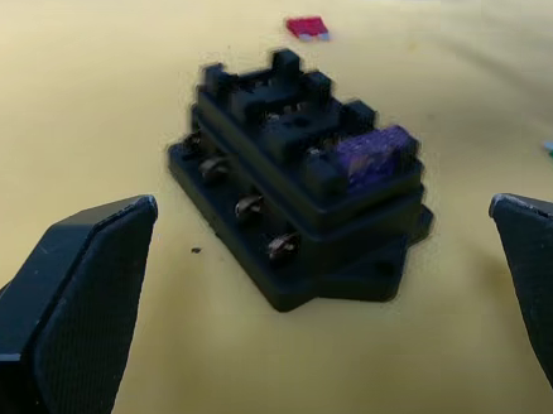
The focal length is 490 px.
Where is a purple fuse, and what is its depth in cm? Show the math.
Location: (373, 157)
Edge pixels: (370, 132), (386, 179)
Span in pixels = √((386 - 370)² + (179 - 132)²) = 50 px
Physical span ≈ 1.2 cm
Depth = focal length · physical span / span in pixels = 490 · 1.2 / 50 = 11.8 cm
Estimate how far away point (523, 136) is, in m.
0.183
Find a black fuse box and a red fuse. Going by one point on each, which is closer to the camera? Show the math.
Black fuse box: at (311, 192), depth ≈ 11.5 cm
Red fuse: at (308, 28), depth ≈ 24.9 cm
Comparison: 11.5 < 24.9
Closer: black fuse box
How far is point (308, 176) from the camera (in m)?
0.114
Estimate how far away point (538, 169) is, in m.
0.168
